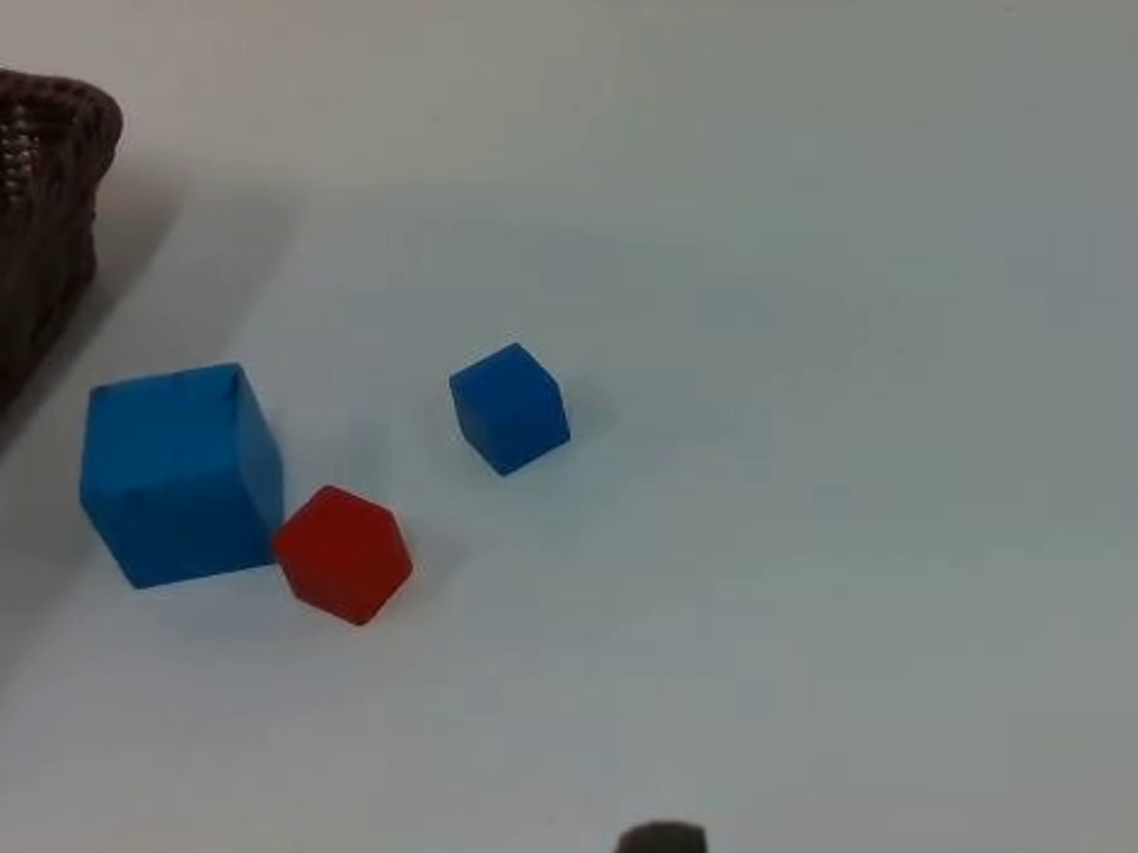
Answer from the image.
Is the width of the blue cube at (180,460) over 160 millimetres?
No
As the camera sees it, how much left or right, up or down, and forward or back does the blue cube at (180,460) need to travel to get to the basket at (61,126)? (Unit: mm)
Left 73 millimetres, up 125 millimetres, forward 76 millimetres
